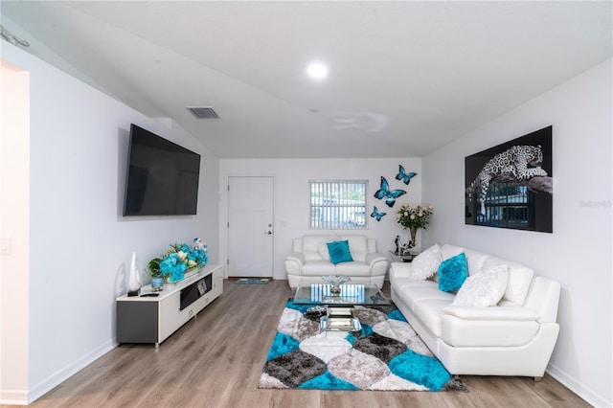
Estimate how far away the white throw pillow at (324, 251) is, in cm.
533.0
